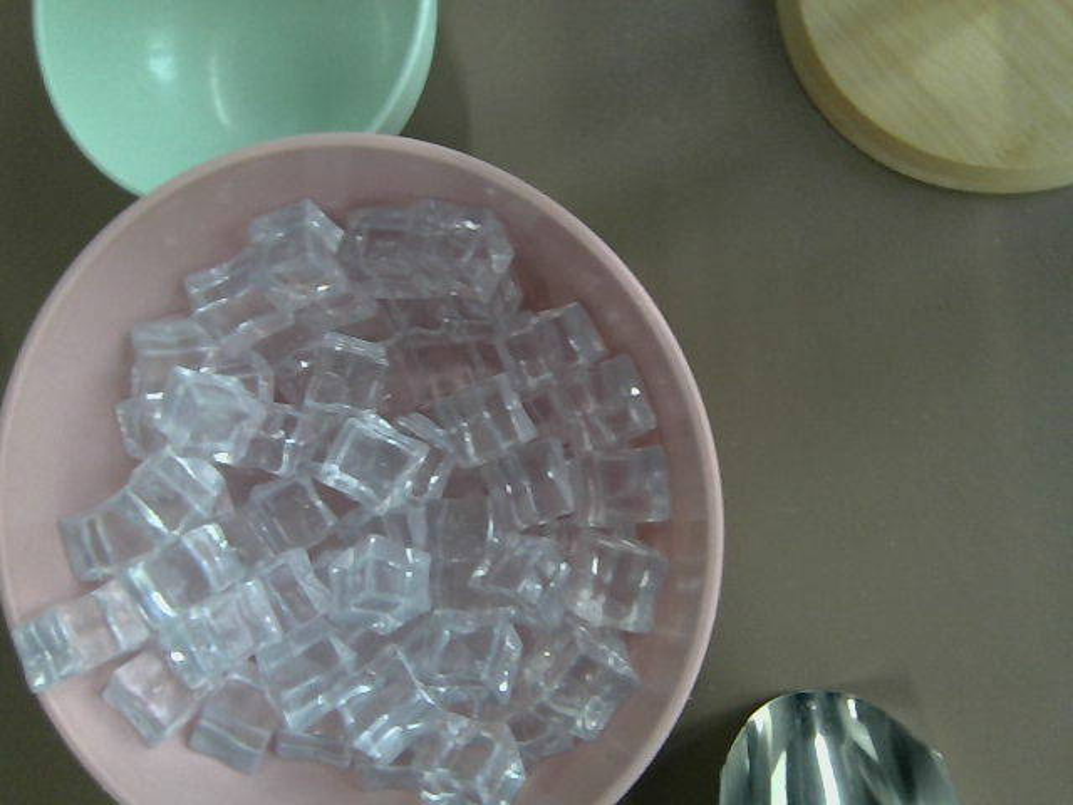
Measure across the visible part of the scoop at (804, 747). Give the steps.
True size ≈ 6.5 cm
Edges: (731, 747), (931, 747)
Size in pixels = 931 − 731 = 200 px
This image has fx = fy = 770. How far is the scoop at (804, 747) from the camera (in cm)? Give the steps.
Depth = focal length × true size / size in pixels = 770 × 6.5 / 200 = 25.0 cm
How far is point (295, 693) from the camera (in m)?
0.24
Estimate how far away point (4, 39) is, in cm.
32.7
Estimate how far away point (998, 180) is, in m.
0.25
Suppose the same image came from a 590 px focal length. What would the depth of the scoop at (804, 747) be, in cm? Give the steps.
Depth = focal length × true size / size in pixels = 590 × 6.5 / 200 = 19.2 cm
